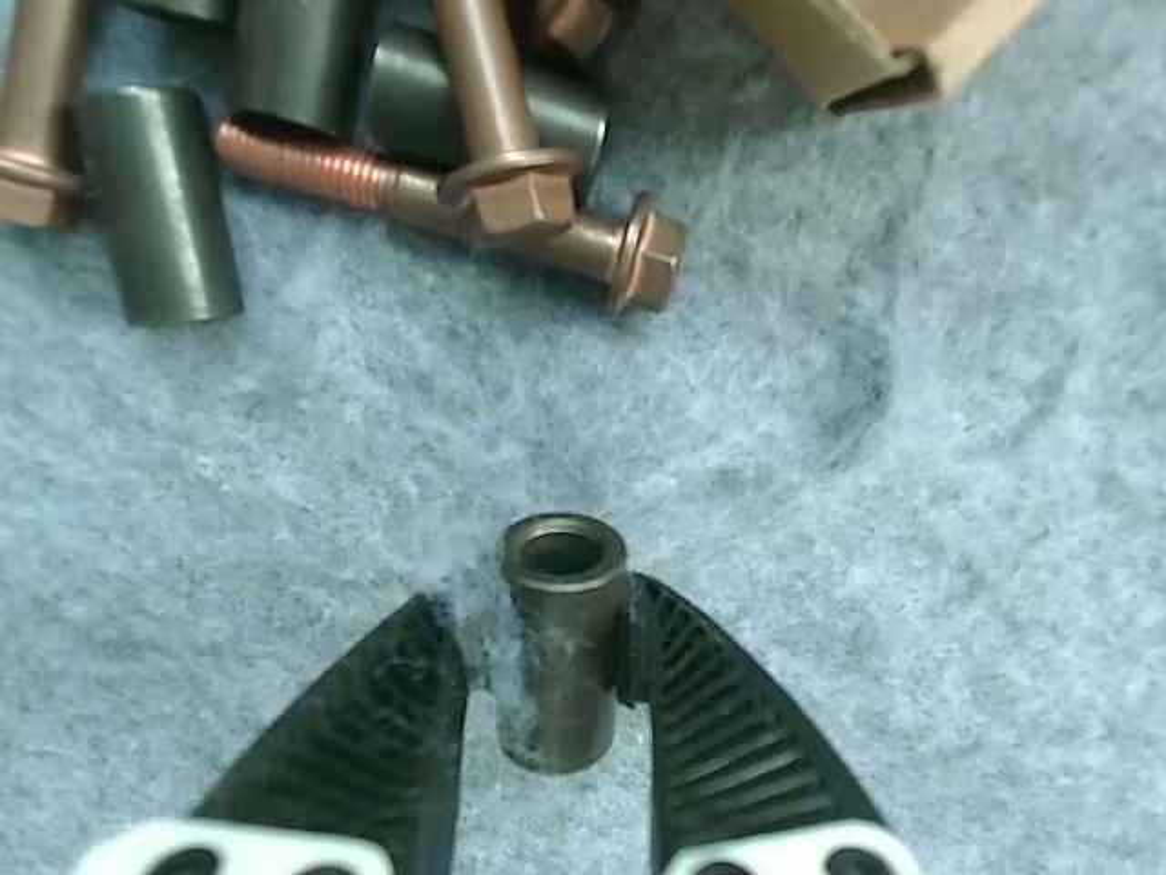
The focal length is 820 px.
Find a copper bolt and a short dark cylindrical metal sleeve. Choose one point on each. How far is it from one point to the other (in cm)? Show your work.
Copper bolt: at (633, 256), depth ≈ 12.3 cm
Short dark cylindrical metal sleeve: at (152, 163), depth ≈ 11.9 cm
Difference in the image plane ≈ 7.0 cm
Depth difference = 12.3 - 11.9 = 0.4 cm
Distance = √(difference in the image plane² + depth difference²) = √(7.0² + 0.4²) = 7.0 cm
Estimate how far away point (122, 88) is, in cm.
11.6
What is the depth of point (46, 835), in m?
0.166
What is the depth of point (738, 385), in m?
0.140
